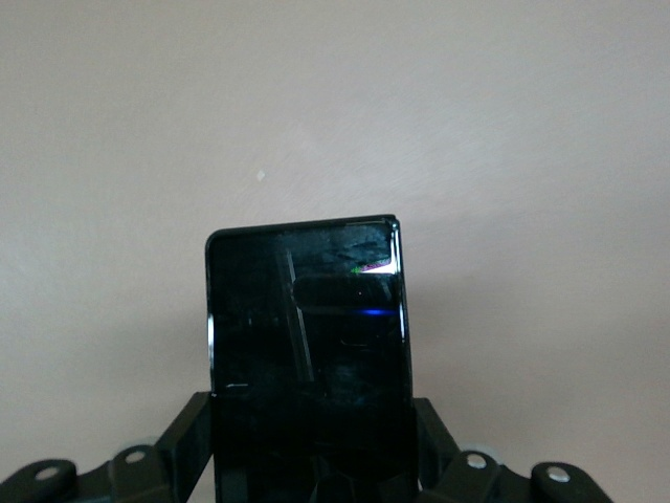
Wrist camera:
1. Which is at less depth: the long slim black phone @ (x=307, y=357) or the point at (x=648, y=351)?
the long slim black phone @ (x=307, y=357)
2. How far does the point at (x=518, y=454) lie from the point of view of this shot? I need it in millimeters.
around 210 mm
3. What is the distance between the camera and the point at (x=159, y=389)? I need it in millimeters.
around 214 mm
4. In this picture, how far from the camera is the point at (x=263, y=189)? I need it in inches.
around 8.3 in
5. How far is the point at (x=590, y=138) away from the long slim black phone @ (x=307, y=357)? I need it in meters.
around 0.182 m
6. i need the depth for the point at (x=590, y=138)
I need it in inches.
around 8.1 in
